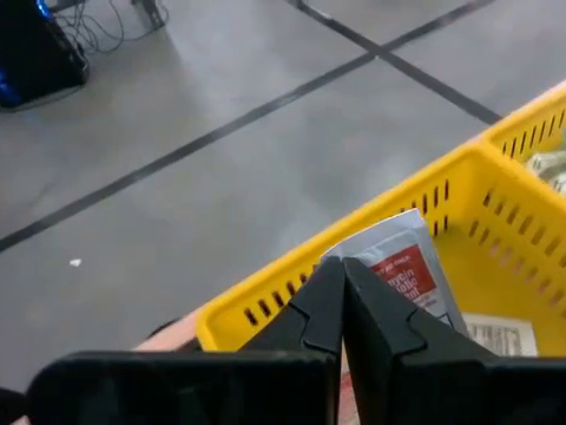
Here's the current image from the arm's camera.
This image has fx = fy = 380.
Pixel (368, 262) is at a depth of 10.6 centimeters.
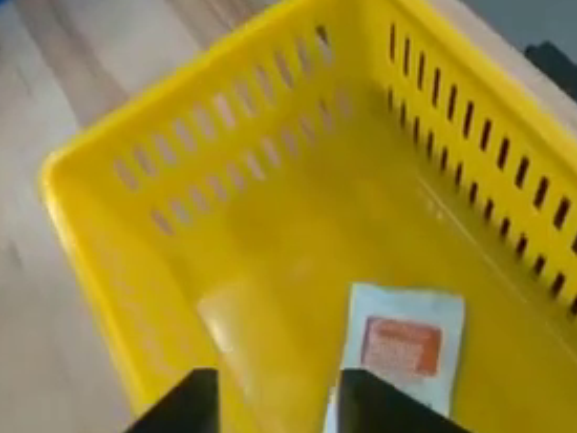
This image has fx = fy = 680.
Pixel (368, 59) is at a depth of 22.3 centimeters.
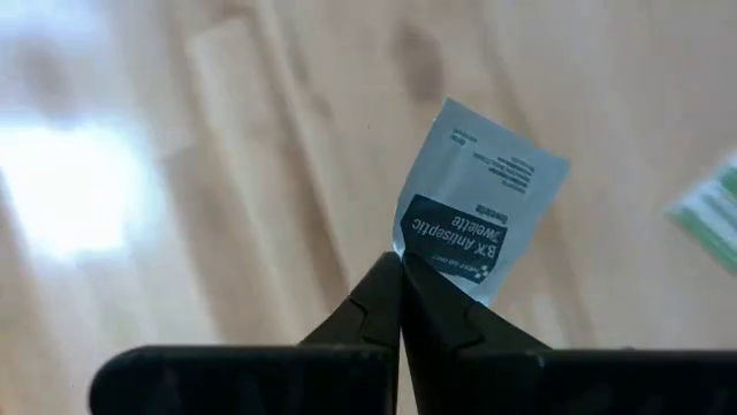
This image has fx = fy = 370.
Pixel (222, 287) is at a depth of 20.4 centimeters.
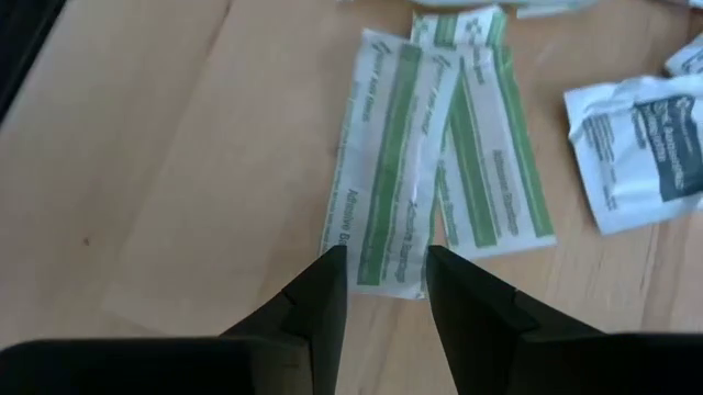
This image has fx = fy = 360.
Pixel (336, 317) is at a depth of 8.1 centimeters.
